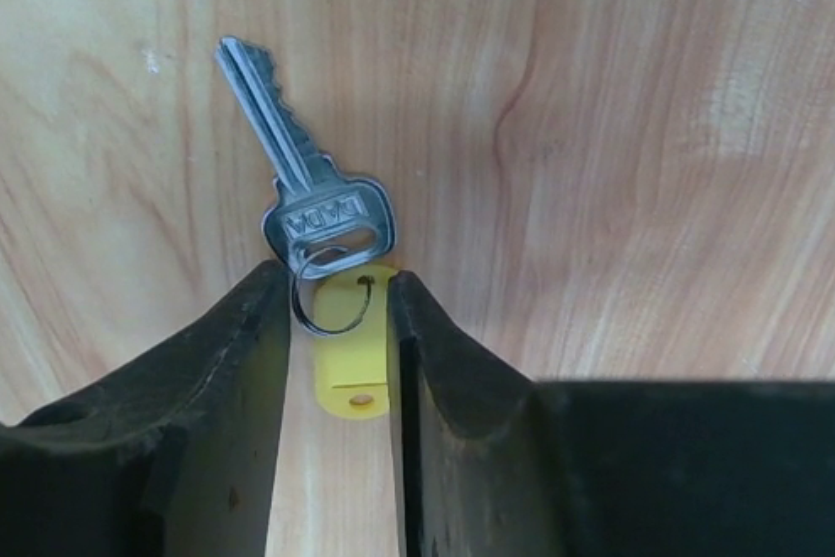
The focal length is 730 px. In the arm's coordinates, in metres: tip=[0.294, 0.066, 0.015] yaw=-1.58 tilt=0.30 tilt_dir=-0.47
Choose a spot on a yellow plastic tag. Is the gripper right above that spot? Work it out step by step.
Yellow plastic tag: pixel (348, 356)
Going straight down, the gripper lands at: (334, 280)
Gap right in the picture ≈ 0.002 m
Gap up in the picture ≈ -0.020 m
Picture right, in the arm's axes = (cos(yaw), sin(yaw)) = (cos(-1.58), sin(-1.58)) = (-0.009, -1.000)
Picture up, in the arm's axes = (-sin(yaw), cos(yaw)) = (1.000, -0.009)
Move = gap right * picture right + gap up * picture up = 0.002 * (-0.009, -1.000) + (-0.020) * (1.000, -0.009) = (-0.020, -0.002) m
New position = tip + move = (0.294, 0.066) + (-0.020, -0.002) = (0.274, 0.064) m
Distance to move = sqrt((-0.020)^2 + (-0.002)^2) = 0.02010 m
Lined up (within 0.02 m)? 0.02010 >= 0.02, so no
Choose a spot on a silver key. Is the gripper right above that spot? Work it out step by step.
Silver key: pixel (333, 215)
Going straight down, the gripper lands at: (334, 280)
Gap right in the picture ≈ 0.001 m
Gap up in the picture ≈ 0.018 m
Picture right, in the arm's axes = (cos(yaw), sin(yaw)) = (cos(-1.58), sin(-1.58)) = (-0.009, -1.000)
Picture up, in the arm's axes = (-sin(yaw), cos(yaw)) = (1.000, -0.009)
Move = gap right * picture right + gap up * picture up = 0.001 * (-0.009, -1.000) + 0.018 * (1.000, -0.009) = (0.018, -0.001) m
New position = tip + move = (0.294, 0.066) + (0.018, -0.001) = (0.312, 0.065) m
Distance to move = sqrt(0.018^2 + (-0.001)^2) = 0.018 m
Lined up (within 0.02 m)? 0.018 < 0.02, so yes
